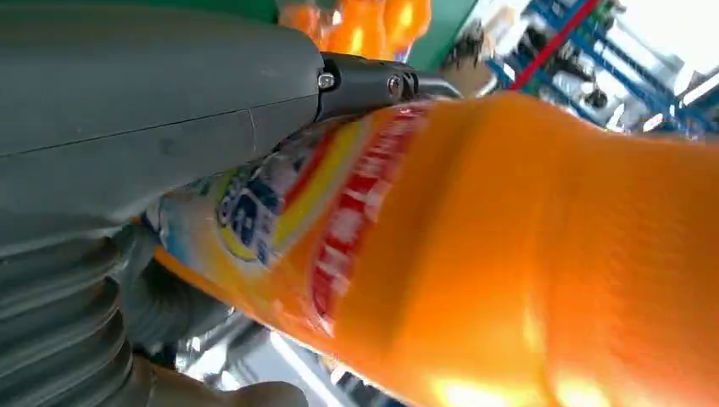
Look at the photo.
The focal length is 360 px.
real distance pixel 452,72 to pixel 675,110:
73.7 inches
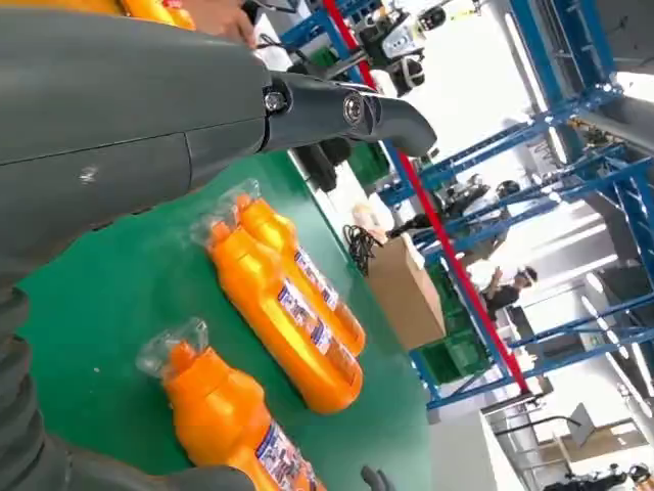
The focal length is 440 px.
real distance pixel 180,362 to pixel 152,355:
1.1 inches
